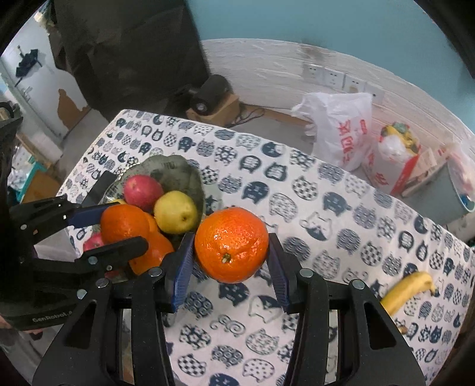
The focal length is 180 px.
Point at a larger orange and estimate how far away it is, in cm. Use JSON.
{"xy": [231, 240], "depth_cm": 9.4}
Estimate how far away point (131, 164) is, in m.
0.404
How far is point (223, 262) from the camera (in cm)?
9.1
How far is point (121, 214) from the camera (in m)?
0.128
